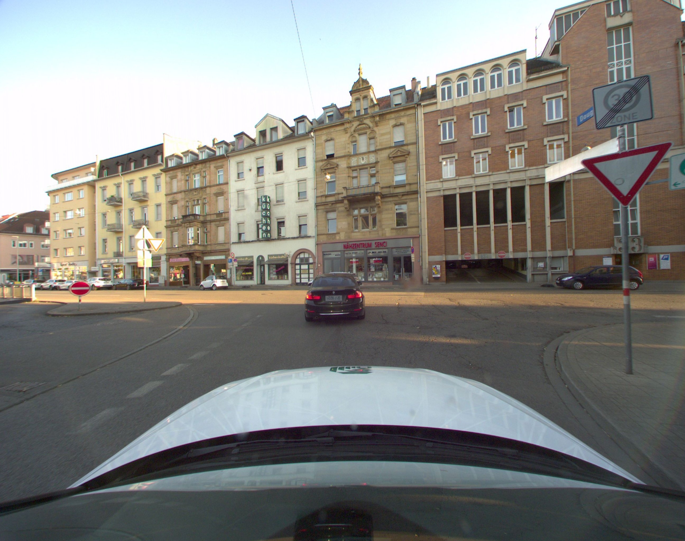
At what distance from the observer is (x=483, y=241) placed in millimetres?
22005

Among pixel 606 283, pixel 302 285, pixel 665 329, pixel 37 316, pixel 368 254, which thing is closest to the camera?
pixel 665 329

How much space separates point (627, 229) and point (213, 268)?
133 feet

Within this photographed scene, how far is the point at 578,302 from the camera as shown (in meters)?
9.81

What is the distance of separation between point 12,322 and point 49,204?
56488mm

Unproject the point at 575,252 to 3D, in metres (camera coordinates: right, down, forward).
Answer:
(17.42, -1.26, 19.56)

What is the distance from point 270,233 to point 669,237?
3289 centimetres

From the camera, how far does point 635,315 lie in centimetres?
743

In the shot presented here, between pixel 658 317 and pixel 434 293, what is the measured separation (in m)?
8.38

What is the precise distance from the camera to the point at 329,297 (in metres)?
6.88

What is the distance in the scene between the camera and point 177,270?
3671 cm

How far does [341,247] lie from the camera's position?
85.9 ft

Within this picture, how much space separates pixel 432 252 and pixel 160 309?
20.3 meters

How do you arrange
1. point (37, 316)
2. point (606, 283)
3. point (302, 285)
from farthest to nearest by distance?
1. point (302, 285)
2. point (606, 283)
3. point (37, 316)

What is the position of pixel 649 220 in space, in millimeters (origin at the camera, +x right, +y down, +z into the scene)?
(21505, -3403, 18235)

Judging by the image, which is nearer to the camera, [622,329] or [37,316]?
[622,329]

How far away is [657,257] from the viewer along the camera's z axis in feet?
59.3

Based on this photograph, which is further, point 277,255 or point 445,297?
point 277,255

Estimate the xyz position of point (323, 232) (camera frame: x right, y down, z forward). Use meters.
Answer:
(-2.48, -3.84, 27.01)

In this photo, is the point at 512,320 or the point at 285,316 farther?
the point at 285,316

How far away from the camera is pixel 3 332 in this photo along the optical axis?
293 inches

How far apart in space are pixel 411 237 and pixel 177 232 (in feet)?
101

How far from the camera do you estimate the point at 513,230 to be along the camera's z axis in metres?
21.3
